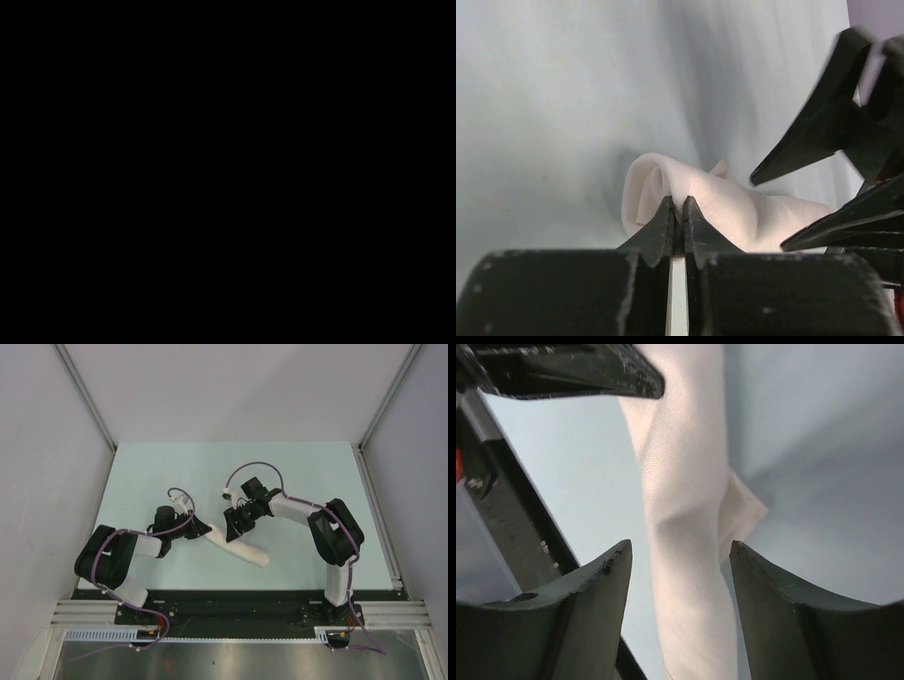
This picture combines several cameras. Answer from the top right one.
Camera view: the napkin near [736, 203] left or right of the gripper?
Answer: right
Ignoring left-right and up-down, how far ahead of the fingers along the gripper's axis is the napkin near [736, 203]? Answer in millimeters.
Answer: approximately 24mm
